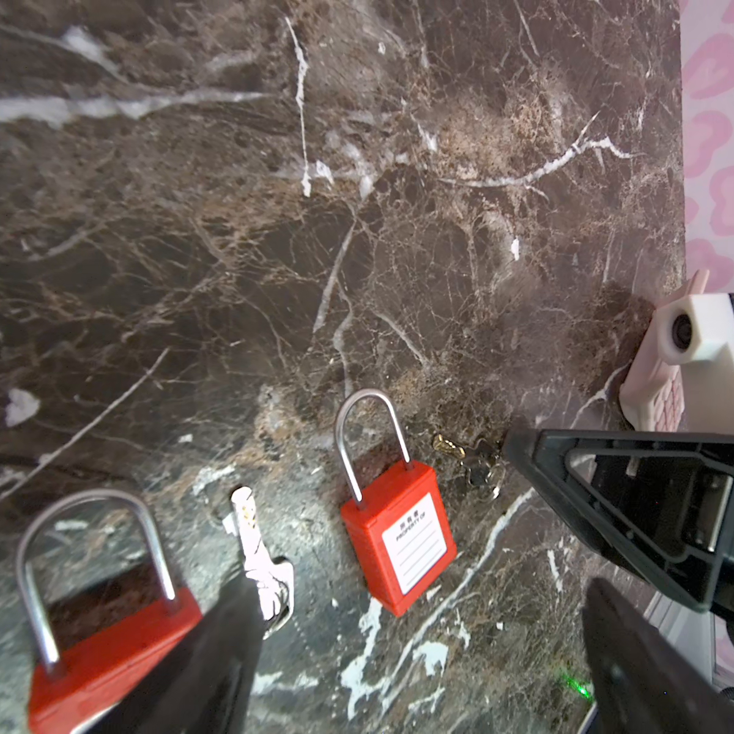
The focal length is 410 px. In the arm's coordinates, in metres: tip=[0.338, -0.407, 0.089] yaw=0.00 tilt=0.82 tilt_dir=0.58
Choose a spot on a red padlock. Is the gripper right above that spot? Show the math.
Red padlock: at (395, 521)
Where the gripper would land: (272, 505)
Error right in the picture ≈ 0.042 m
Error up in the picture ≈ -0.011 m
Picture right, in the arm's axes = (cos(yaw), sin(yaw)) = (cos(0.00), sin(0.00)) = (1.000, 0.000)
Picture up, in the arm's axes = (-sin(yaw), cos(yaw)) = (0.000, 1.000)
Move = error right × picture right + error up × picture up = 0.042 × (1.000, 0.000) + (-0.011) × (0.000, 1.000) = (0.042, -0.011) m
Goal = tip + move = (0.338, -0.407) + (0.042, -0.011) = (0.380, -0.418) m
Distance to move = √(0.042² + (-0.011)²) = 0.043 m
Lined up (within 0.02 m)? 0.043 ≥ 0.02, so no
